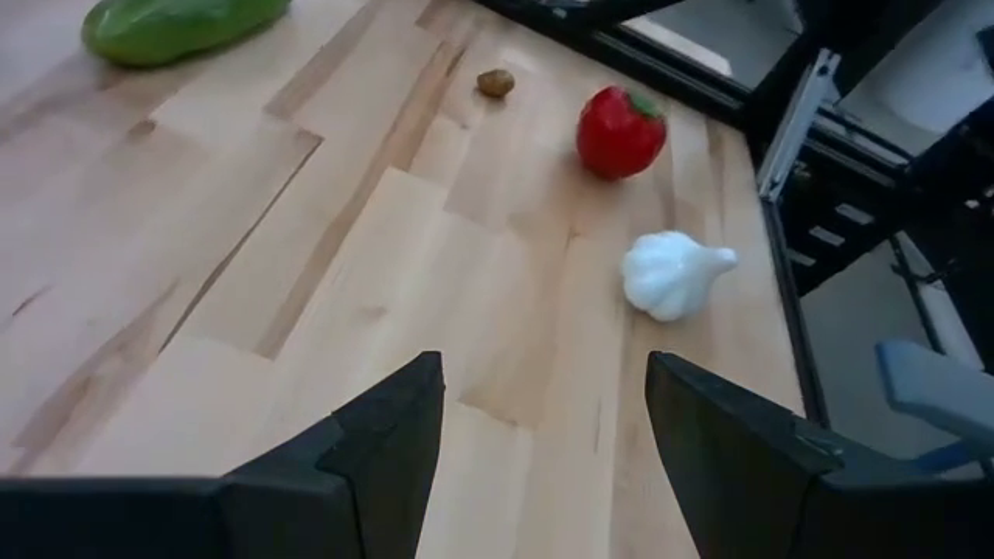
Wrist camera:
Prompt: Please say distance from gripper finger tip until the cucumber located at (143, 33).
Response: It's 32.5 centimetres.

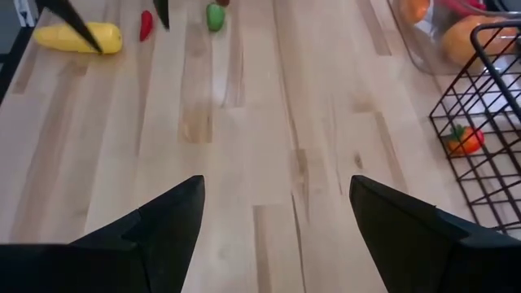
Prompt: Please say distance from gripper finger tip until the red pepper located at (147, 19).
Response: It's 40.5 centimetres.

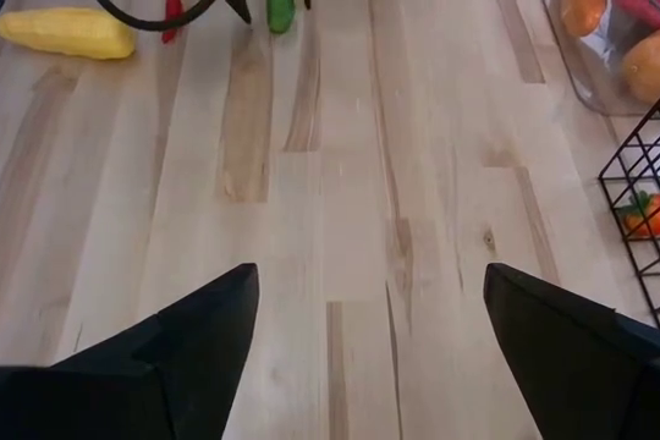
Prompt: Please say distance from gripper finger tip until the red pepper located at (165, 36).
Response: It's 38.6 centimetres.

